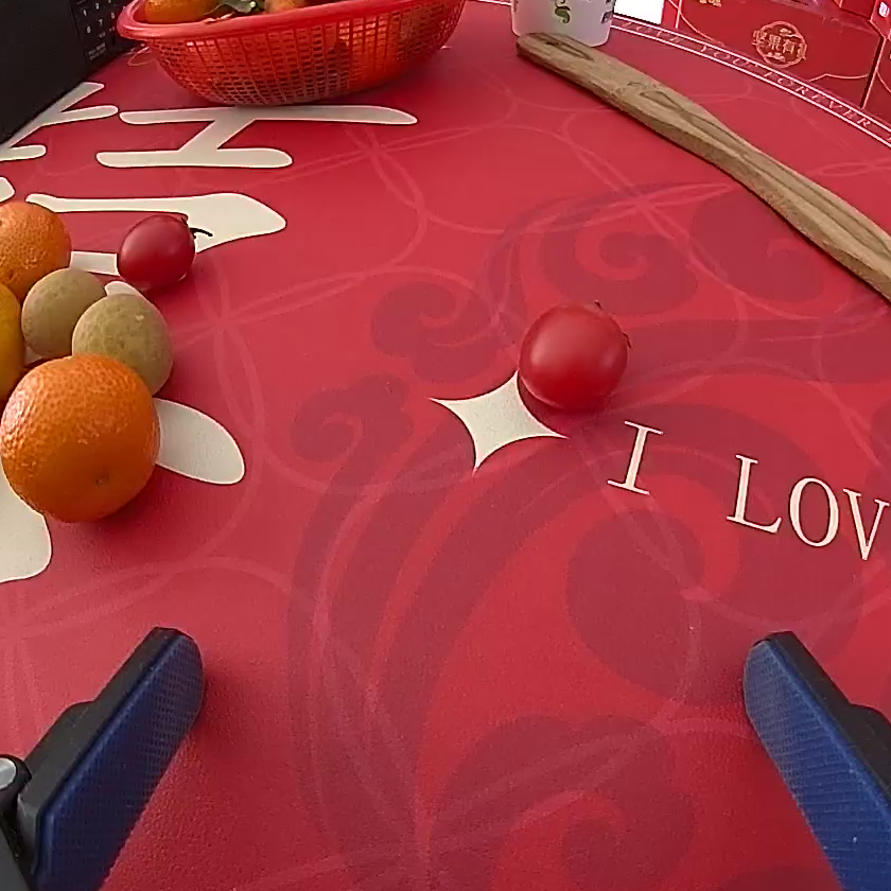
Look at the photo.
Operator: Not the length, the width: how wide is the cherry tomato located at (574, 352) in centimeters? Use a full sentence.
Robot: The cherry tomato located at (574, 352) measures 2.2 cm across.
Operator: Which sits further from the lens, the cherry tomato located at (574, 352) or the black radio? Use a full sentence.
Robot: Depth comparison of the black radio and the cherry tomato located at (574, 352): the farther is the black radio.
